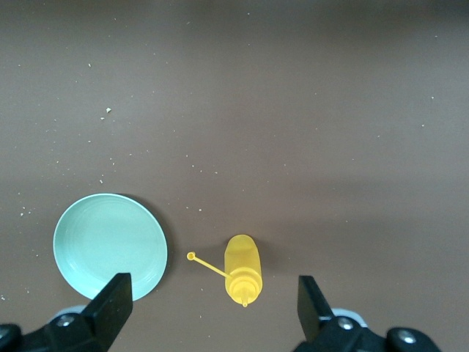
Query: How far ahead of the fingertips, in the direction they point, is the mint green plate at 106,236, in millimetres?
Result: 332 mm
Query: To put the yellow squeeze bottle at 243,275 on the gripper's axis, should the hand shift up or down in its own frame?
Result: down
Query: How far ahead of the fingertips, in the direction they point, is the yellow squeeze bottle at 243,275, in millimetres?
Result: 176 mm
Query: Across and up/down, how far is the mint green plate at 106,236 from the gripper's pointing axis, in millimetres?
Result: 216 mm left / 84 mm down
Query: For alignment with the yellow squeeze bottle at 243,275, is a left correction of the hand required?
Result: no
